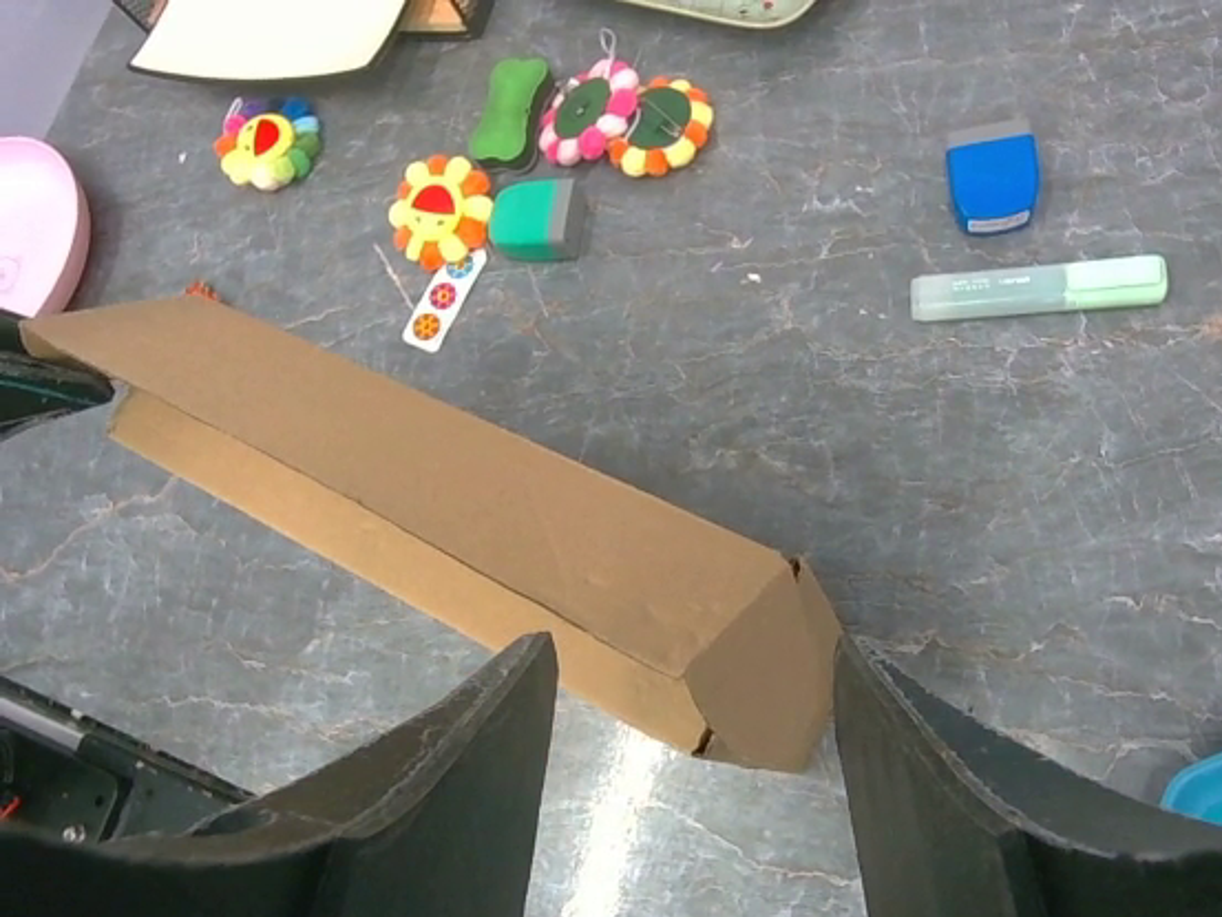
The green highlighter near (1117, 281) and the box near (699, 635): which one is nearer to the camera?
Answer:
the box
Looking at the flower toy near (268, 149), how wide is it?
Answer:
about 73mm
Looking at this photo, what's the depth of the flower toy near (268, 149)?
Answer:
about 575mm
